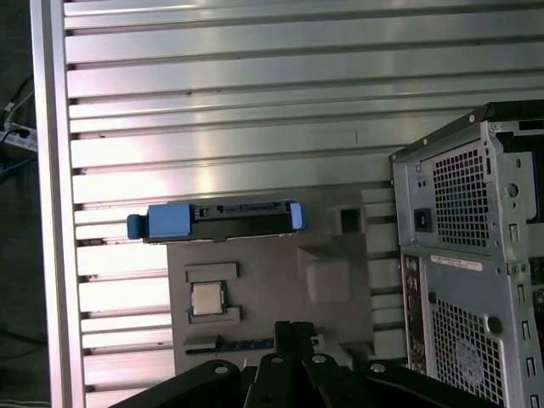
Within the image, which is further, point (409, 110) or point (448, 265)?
point (409, 110)

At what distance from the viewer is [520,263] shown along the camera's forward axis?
20.8cm

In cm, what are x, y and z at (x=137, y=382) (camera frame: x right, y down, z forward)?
(-14.6, 19.2, 36.7)

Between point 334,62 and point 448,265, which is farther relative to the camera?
point 334,62

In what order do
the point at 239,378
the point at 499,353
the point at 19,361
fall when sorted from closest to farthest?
the point at 239,378 < the point at 499,353 < the point at 19,361

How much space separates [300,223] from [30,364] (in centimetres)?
139.4

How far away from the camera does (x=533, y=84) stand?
39.1 centimetres

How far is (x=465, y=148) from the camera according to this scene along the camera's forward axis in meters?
0.262

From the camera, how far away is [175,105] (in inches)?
15.03

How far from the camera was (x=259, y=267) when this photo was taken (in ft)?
1.201

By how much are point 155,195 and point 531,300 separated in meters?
0.343

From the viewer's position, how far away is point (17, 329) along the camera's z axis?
116.7 cm

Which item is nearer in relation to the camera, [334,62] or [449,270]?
[449,270]

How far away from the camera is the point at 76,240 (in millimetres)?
373

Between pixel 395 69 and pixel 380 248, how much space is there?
0.208 metres

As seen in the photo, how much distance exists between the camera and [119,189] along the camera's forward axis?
37.6 centimetres

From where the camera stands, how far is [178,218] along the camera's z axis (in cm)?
21.6

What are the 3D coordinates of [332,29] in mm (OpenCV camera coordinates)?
(73, -207, 388)

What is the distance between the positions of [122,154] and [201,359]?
9.51 inches

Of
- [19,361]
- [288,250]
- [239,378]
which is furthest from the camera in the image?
[19,361]

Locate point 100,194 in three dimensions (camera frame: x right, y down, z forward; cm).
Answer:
(-18.9, -1.5, 37.5)

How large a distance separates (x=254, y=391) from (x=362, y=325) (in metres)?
0.308

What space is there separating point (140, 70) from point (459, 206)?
0.357 m
